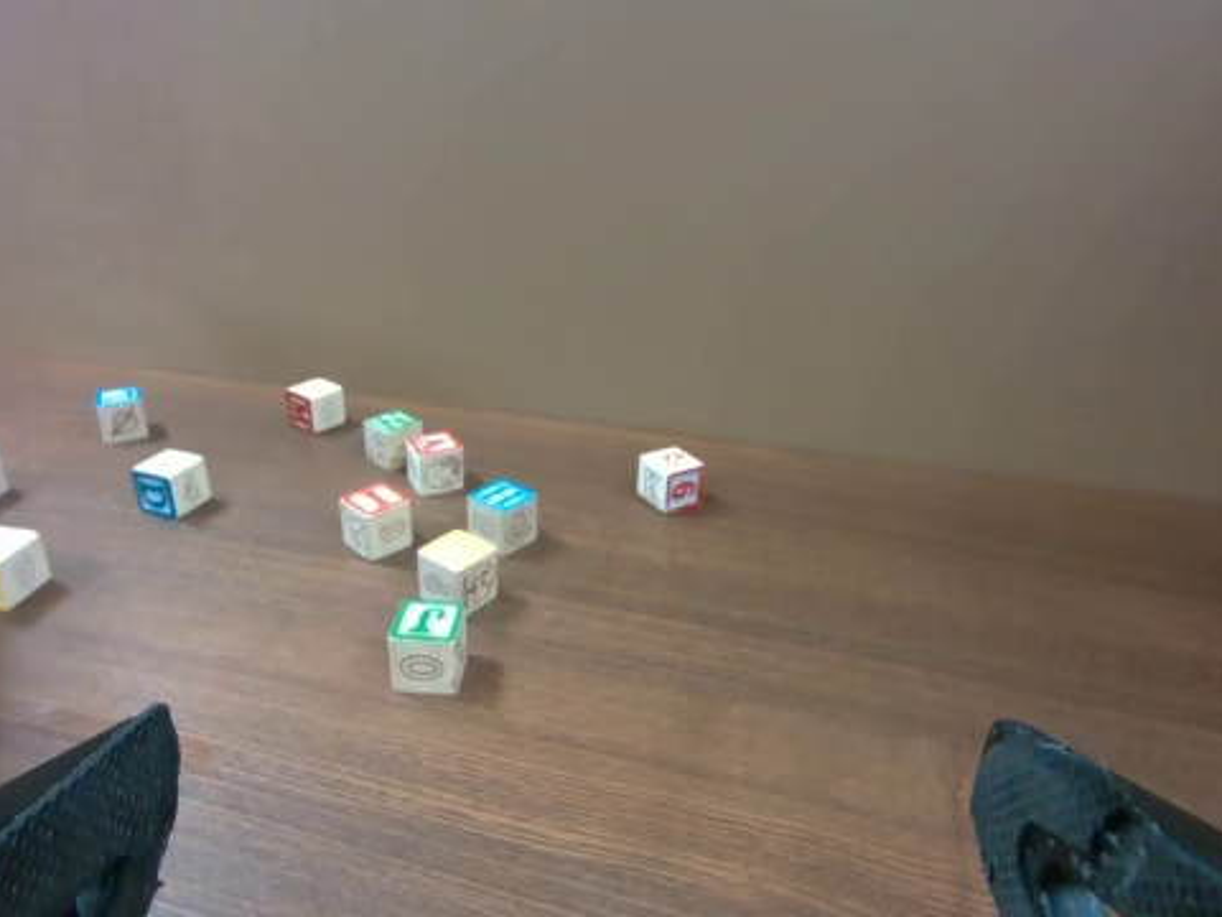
If the arm carries something sideways from the small wooden cube at column 1, row 571 to the red-faced cube at column 668, row 469, which direction does it move across the picture, left or right? Format: JSON
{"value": "right"}
If the small wooden cube at column 1, row 571 were turned to face the red-faced cube at column 668, row 469, would it be facing to the left or right in the photo? Format: JSON
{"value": "right"}
